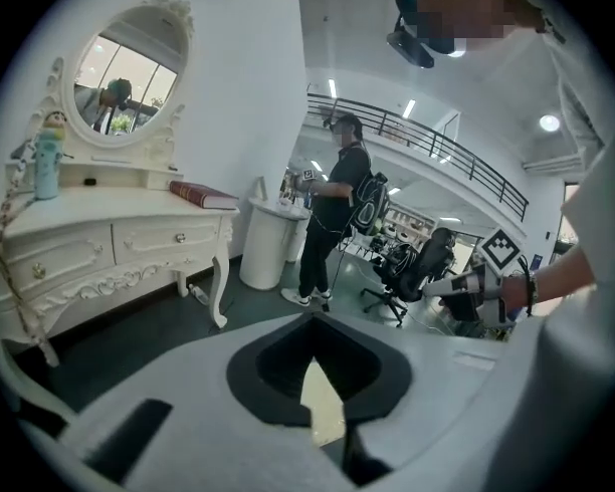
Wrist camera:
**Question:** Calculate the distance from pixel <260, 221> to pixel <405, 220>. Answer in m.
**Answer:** 3.60

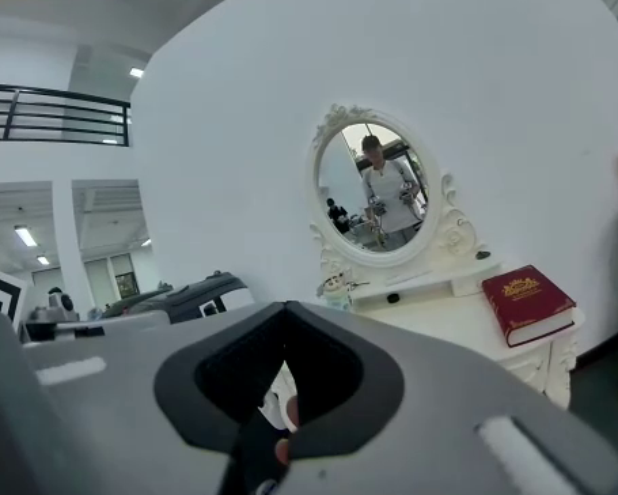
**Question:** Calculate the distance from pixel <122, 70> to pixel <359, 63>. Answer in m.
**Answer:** 4.76

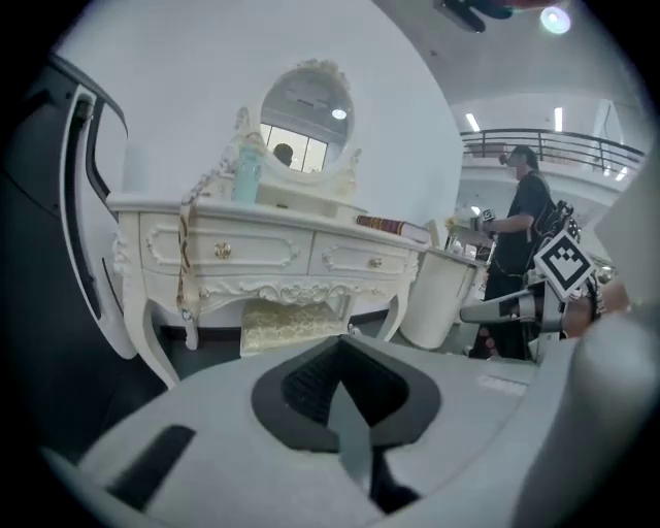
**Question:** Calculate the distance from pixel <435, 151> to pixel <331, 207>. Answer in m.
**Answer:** 1.17

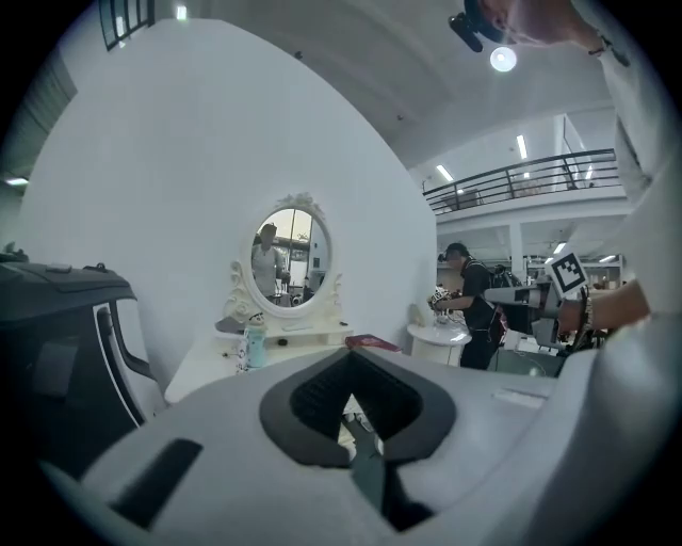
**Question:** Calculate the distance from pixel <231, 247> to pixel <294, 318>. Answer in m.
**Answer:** 0.49

